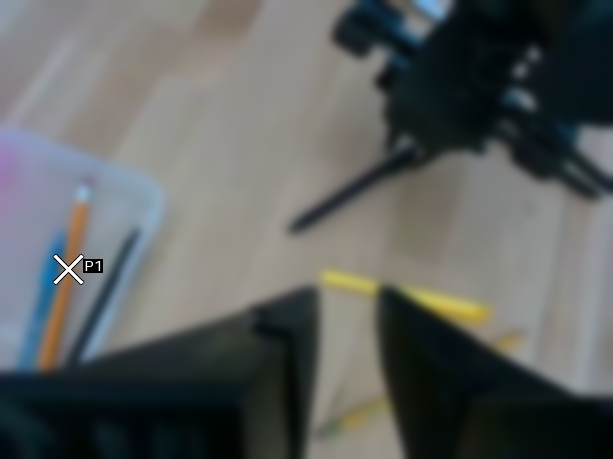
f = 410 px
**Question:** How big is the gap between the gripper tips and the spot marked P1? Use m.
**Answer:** Approx. 0.260 m.

